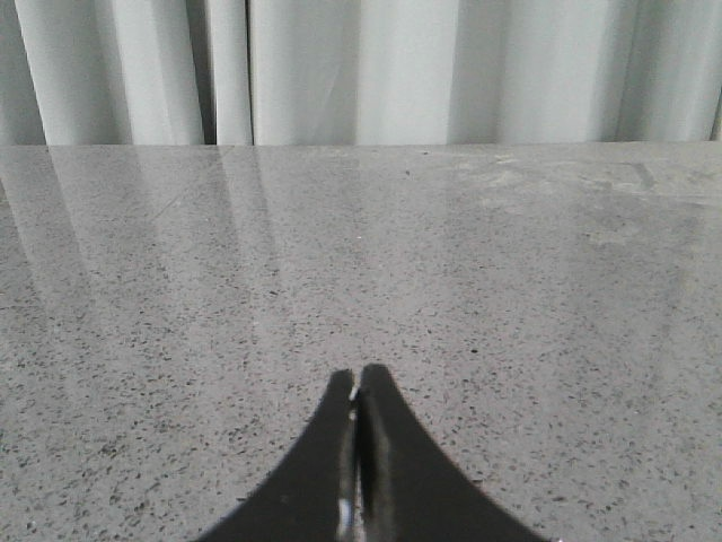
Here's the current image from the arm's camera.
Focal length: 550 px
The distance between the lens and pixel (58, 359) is 278 mm.
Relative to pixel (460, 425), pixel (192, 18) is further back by 394 mm.
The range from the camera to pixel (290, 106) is 647 mm.
